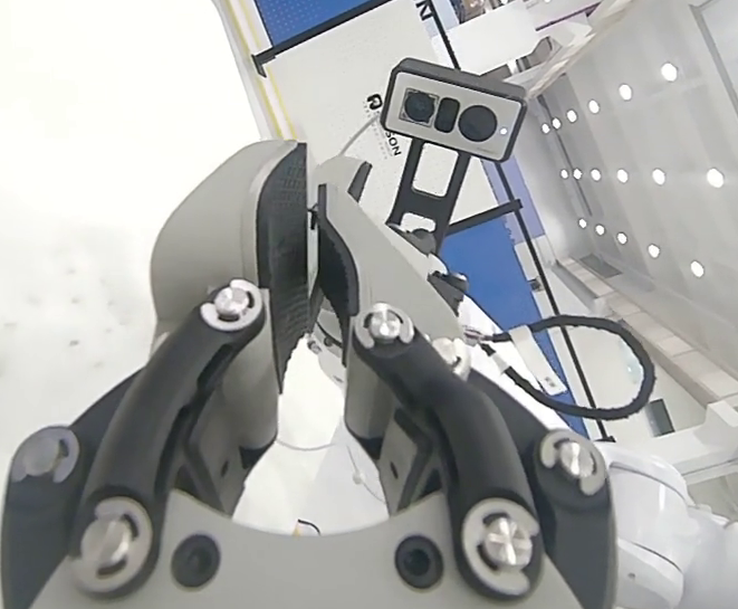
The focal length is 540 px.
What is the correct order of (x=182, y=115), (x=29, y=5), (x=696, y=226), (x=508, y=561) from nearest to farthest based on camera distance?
(x=508, y=561), (x=29, y=5), (x=182, y=115), (x=696, y=226)

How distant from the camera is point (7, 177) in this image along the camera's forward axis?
26.8cm

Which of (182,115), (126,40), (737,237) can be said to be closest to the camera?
(126,40)

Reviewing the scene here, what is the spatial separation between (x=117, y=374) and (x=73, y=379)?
39 millimetres

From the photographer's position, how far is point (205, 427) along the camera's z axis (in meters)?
0.087

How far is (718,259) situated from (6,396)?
6485 millimetres

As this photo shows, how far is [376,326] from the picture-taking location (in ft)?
0.303

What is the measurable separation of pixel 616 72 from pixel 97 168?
6.480 meters

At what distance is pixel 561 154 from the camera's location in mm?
6376

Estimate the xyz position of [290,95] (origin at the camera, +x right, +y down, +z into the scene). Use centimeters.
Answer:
(-47.3, -127.2, 310.4)

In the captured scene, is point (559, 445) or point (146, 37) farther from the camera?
point (146, 37)

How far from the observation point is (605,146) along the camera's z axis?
6.313 m

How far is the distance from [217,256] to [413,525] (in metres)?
0.056

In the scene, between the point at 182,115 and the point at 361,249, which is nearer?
the point at 361,249

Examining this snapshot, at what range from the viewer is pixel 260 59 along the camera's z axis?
304.1 cm

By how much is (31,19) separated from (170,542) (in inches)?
14.85

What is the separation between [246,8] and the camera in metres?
2.947

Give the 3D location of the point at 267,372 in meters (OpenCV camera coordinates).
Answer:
(-0.018, 0.012, 0.098)

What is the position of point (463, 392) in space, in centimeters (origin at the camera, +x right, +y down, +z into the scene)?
(1.4, 1.3, 8.6)

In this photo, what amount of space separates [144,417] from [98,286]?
28.8cm

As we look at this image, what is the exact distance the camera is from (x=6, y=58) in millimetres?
278

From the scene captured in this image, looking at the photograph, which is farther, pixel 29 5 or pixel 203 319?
pixel 29 5

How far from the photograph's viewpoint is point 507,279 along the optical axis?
3336mm
